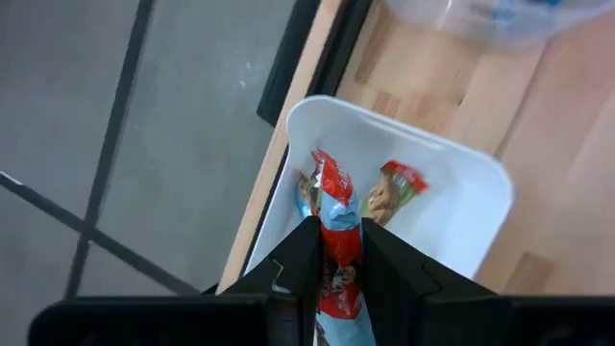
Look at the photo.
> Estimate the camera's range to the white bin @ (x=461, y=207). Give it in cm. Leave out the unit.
24.4
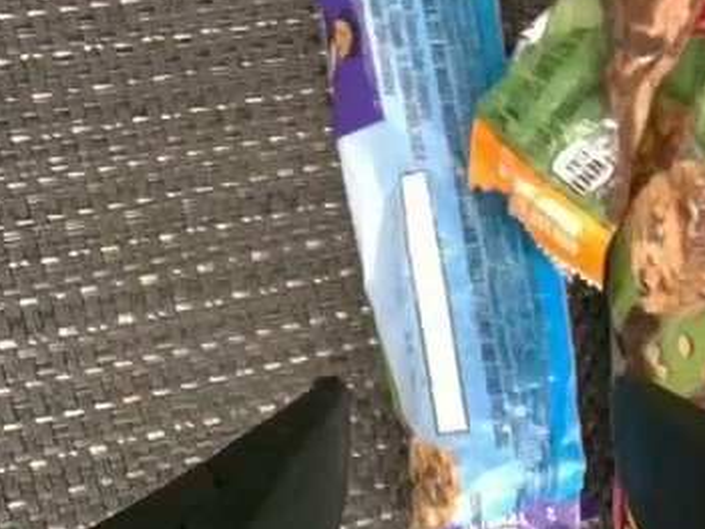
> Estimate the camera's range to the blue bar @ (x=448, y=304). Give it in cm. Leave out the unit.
11.0
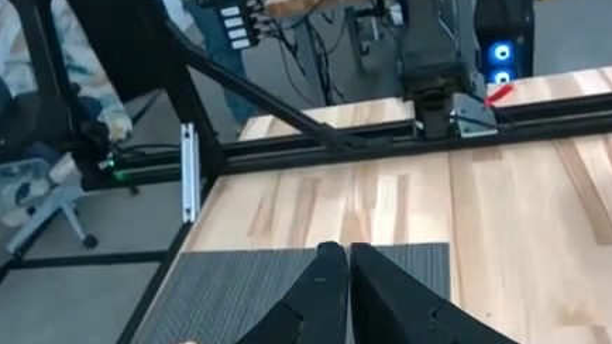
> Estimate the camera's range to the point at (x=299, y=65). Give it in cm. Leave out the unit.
182.9
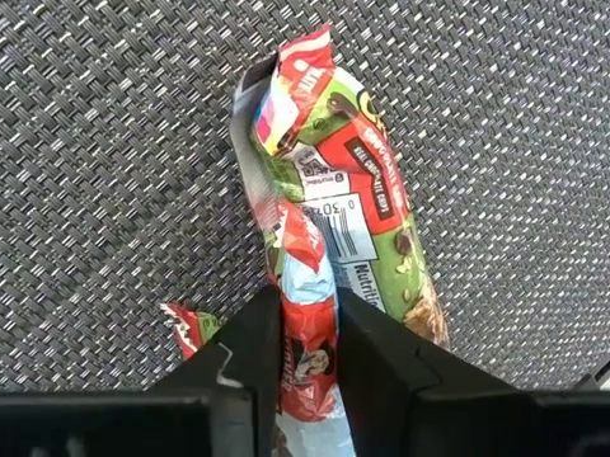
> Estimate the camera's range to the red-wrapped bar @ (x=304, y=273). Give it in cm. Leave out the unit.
8.9
